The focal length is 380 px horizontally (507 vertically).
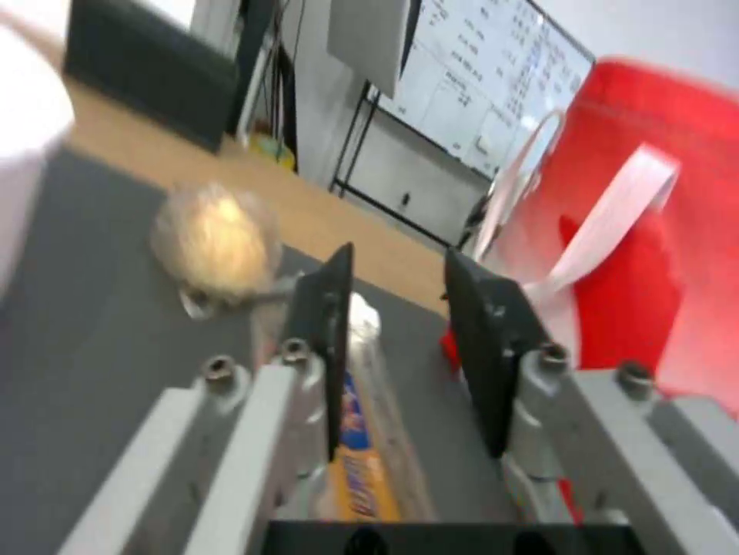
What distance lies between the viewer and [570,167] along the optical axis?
0.946ft

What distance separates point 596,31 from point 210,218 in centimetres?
332.2

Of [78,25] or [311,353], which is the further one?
[78,25]

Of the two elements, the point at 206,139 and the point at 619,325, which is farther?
the point at 206,139

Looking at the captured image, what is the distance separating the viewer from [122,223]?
0.320 m

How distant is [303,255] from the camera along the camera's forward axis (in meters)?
0.463

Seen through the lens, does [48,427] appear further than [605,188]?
No

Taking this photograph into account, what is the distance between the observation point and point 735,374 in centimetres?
22.2

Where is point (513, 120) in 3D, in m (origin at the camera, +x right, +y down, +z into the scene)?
(1.203, -0.994, 3.101)

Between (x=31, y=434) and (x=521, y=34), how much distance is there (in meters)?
3.146

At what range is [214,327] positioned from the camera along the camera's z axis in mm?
292

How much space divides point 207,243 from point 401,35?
145.8 centimetres

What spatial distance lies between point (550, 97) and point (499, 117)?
0.395m

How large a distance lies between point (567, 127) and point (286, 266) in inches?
11.34

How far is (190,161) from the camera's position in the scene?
48.9cm

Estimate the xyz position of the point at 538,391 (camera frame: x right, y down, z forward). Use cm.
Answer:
(3.5, 1.7, 7.6)

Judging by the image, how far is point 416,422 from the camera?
34.0 centimetres

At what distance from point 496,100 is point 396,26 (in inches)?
64.65

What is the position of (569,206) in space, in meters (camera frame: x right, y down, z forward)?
(0.156, -0.043, 0.288)

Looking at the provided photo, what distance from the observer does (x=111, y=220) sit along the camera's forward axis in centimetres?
31.6

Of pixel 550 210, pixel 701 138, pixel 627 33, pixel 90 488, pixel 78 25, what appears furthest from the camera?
pixel 627 33

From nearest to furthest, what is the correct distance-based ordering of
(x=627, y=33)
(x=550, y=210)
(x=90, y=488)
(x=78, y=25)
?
(x=90, y=488) → (x=550, y=210) → (x=78, y=25) → (x=627, y=33)

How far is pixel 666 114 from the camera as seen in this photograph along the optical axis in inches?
9.21
